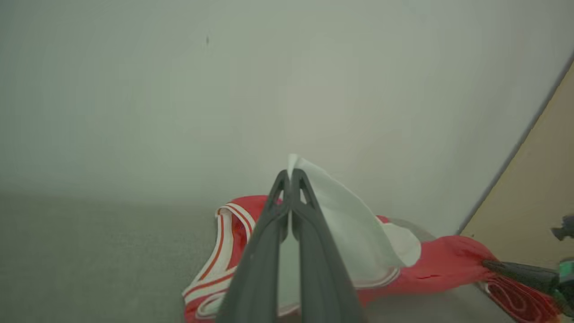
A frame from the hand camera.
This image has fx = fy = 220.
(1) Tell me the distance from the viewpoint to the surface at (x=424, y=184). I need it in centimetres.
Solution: Around 85.9 centimetres.
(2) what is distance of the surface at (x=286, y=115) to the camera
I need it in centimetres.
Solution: The depth is 49.9 centimetres.
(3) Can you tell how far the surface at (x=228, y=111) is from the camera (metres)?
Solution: Looks like 0.443 metres.
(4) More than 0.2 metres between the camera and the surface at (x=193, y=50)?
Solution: yes
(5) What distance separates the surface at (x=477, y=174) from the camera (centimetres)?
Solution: I'd estimate 101.5 centimetres.
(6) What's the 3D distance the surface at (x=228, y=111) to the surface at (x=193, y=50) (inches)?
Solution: The distance is about 4.9 inches.
